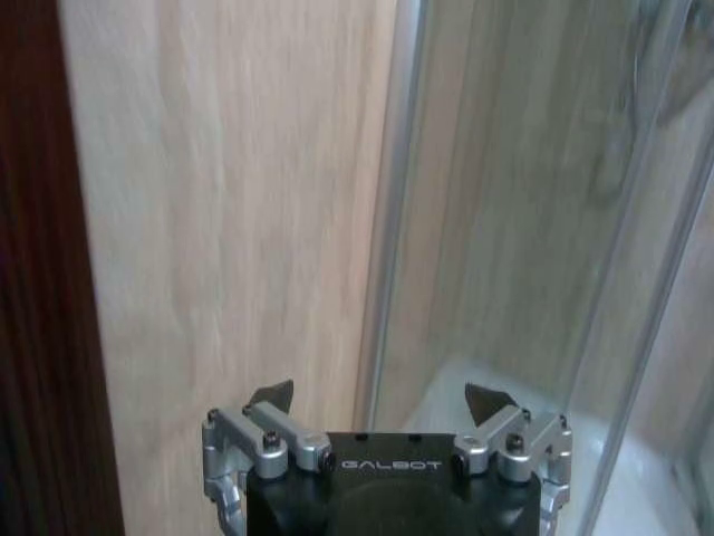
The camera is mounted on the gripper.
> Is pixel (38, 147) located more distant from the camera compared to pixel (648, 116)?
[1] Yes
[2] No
[2] No
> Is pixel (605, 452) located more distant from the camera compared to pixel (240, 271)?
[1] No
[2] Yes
[2] Yes
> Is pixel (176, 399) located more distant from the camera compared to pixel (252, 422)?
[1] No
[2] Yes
[2] Yes
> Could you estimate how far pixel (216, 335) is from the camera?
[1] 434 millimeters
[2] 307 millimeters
[1] 434 millimeters
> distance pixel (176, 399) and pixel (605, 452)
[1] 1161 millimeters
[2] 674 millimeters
[2] 674 millimeters
